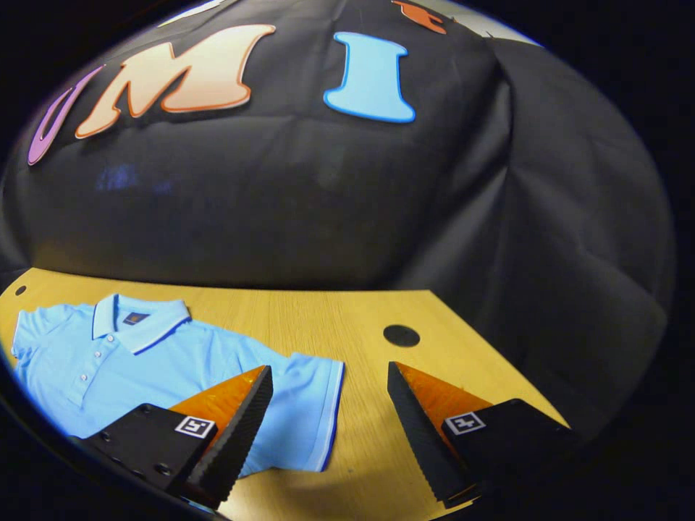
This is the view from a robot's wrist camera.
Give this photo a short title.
Gripper Over a Polo Shirt
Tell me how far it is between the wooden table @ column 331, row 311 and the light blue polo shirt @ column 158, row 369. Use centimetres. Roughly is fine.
roughly 25 centimetres
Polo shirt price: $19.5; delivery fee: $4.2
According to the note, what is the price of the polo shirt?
The polo shirt costs $19.5.
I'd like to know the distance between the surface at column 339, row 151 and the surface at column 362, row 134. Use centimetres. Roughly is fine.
5 centimetres
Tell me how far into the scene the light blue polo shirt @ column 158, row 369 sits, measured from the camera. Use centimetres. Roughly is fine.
Around 15 centimetres.
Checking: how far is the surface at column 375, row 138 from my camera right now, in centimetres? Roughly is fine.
It's about 33 centimetres away.
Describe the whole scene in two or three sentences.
A light blue polo shirt lies on a light wooden table, with the two black and orange jaws of a gripper in front of it. Behind the table hangs a dark cloth decorated with large colorful letters. The view is rounded, with dark edges, as if taken through a wide-angle lens.
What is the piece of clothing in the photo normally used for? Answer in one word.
Wearing
